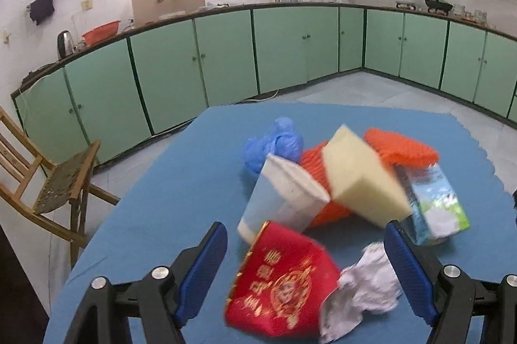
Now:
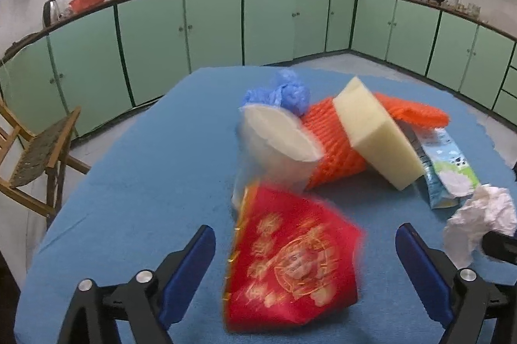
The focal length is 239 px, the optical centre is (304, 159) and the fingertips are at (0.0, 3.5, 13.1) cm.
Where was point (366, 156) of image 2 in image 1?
[349, 205]
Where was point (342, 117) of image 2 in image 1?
[328, 168]
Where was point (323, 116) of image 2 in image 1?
[316, 163]
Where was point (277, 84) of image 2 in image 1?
[274, 133]
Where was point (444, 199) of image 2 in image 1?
[428, 239]
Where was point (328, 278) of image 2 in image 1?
[302, 309]
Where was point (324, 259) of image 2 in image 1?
[306, 294]
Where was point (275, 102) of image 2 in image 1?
[269, 155]
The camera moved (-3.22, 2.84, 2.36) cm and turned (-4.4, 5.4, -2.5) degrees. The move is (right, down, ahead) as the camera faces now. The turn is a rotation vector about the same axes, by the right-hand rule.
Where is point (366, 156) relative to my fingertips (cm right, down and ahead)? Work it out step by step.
In image 1: (349, 205)
Lens distortion: small
Without the rotation = (349, 205) rotated by (4.4, -5.4, 2.5) degrees = (324, 187)
Parallax in x = 324 - 366 = -42 px
Pixels from centre = 324 - 304 = 20 px
Depth = (focal length × move right - pixels from centre × move ahead) / parallax = (239 × (-3.22) - 20 × 2.36) / (-42) = (-769.58 - 47.2) / (-42) = -816.78 / (-42) = 19.4 cm
Right of the camera = (x - centre x) × depth / focal length = (366 - 304) × 19.4 / 239 = 5.0 cm
Down from the camera = (y - centre y) × depth / focal length = (156 - 159) × 19.4 / 239 = -0.2 cm
Offset = (right, down, depth) - fingertips = (5.0, -0.2, 19.4) - (0.0, 3.5, 13.1) = (5.0, -3.7, 6.3) cm
Between the fingers? no
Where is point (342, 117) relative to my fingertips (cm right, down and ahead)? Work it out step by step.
In image 1: (328, 168)
Lens distortion: small
Without the rotation = (328, 168) rotated by (4.4, -5.4, 2.5) degrees = (305, 150)
Parallax in x = 305 - 342 = -37 px
Pixels from centre = 305 - 304 = 1 px
Depth = (focal length × move right - pixels from centre × move ahead) / parallax = (239 × (-3.22) - 1 × 2.36) / (-37) = (-769.58 - 2.36) / (-37) = -771.94 / (-37) = 20.9 cm
Right of the camera = (x - centre x) × depth / focal length = (342 - 304) × 20.9 / 239 = 3.3 cm
Down from the camera = (y - centre y) × depth / focal length = (117 - 159) × 20.9 / 239 = -3.7 cm
Offset = (right, down, depth) - fingertips = (3.3, -3.7, 20.9) - (0.0, 3.5, 13.1) = (3.3, -7.2, 7.8) cm
Between the fingers? no
